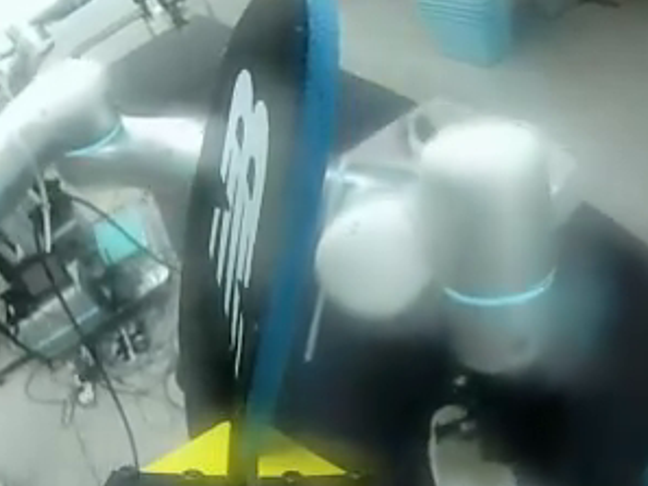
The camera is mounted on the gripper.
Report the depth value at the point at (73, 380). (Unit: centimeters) 182
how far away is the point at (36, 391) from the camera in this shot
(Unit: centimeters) 185
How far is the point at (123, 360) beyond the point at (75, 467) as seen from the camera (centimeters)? 30
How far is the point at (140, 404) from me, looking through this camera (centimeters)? 166
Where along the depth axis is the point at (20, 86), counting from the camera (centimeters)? 130
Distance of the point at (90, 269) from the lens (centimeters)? 205
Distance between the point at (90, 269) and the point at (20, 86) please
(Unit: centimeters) 103
